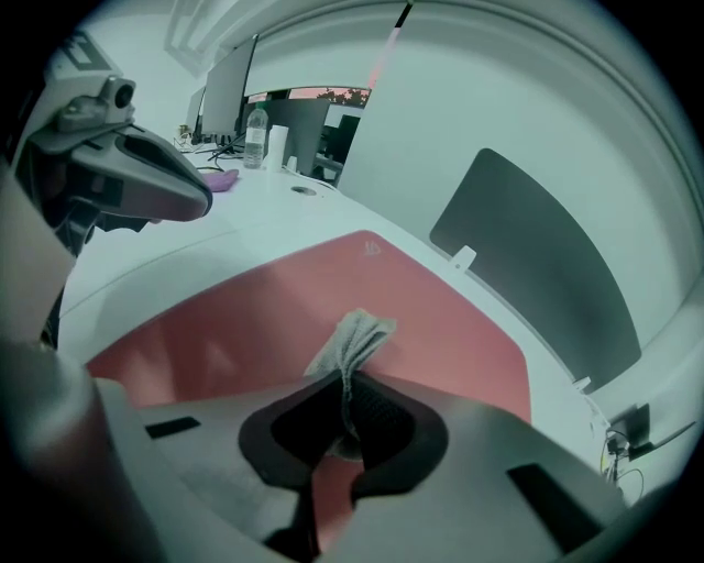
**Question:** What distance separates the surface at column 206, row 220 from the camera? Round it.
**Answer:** 19 centimetres or so.

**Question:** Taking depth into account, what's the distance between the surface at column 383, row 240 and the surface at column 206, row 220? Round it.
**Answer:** I get 30 centimetres.

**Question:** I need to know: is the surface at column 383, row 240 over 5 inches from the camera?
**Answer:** yes

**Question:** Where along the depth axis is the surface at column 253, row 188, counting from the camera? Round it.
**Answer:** It's 32 centimetres away.

